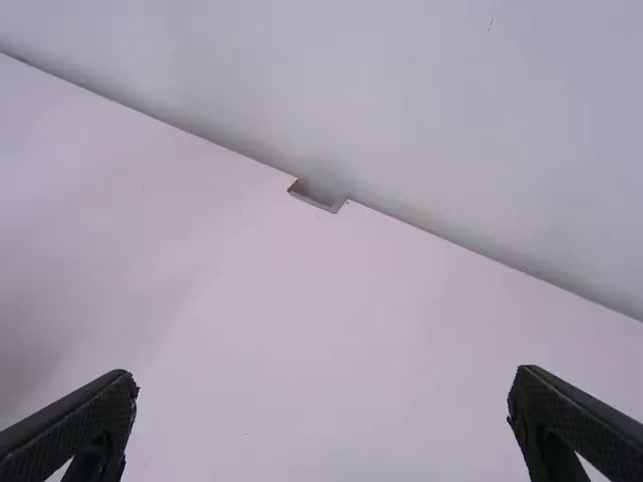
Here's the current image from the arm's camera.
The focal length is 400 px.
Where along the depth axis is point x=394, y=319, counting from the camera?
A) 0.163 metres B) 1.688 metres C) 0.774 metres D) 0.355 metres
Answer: D
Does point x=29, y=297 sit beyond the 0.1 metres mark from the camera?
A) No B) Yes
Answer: B
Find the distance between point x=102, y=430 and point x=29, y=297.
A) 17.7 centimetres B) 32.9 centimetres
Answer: B
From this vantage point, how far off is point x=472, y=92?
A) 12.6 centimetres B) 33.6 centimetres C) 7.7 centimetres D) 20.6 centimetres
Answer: B
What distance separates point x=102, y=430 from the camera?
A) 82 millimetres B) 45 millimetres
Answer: A
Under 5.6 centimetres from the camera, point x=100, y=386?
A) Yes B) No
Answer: B
